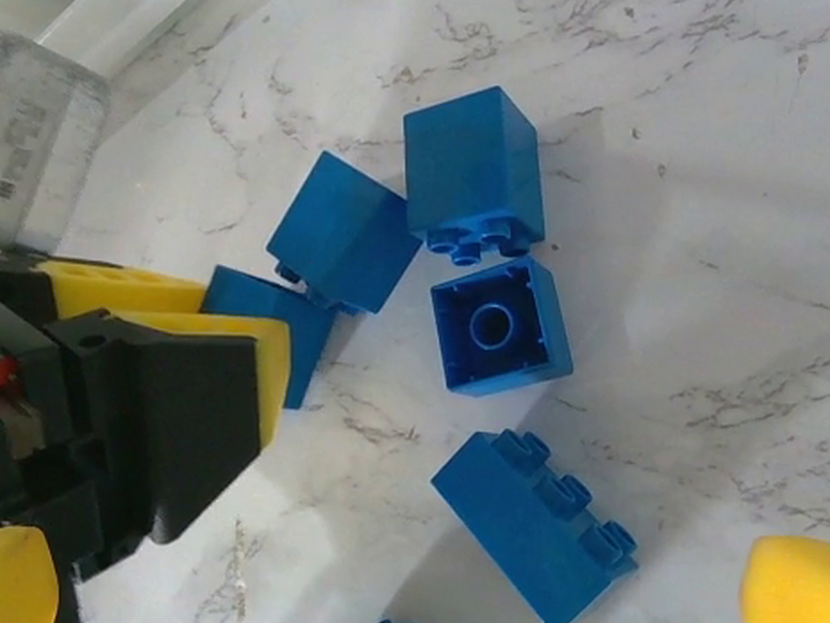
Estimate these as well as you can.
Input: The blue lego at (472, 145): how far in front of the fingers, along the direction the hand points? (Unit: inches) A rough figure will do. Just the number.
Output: 5
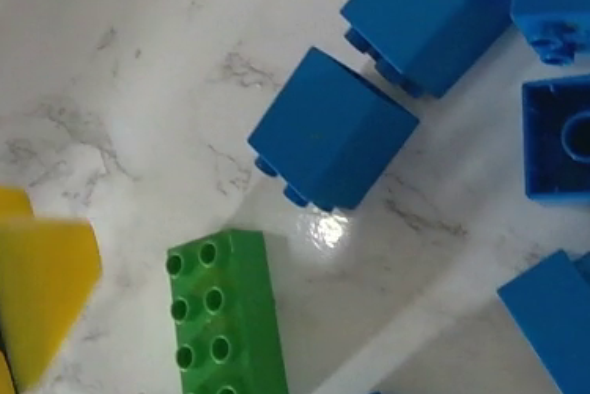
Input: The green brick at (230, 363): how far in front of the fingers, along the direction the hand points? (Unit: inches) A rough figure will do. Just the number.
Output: 3
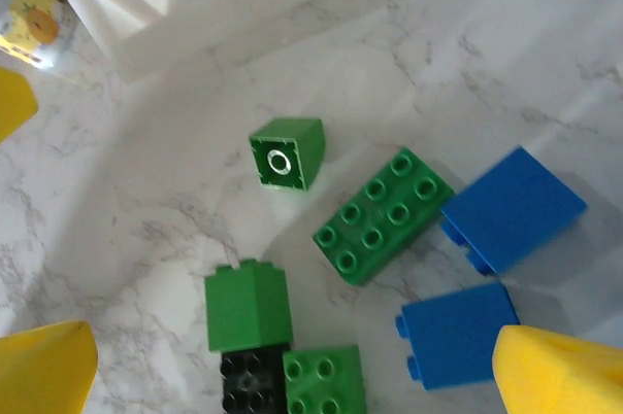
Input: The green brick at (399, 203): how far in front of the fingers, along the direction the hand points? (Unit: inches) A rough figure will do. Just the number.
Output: 4
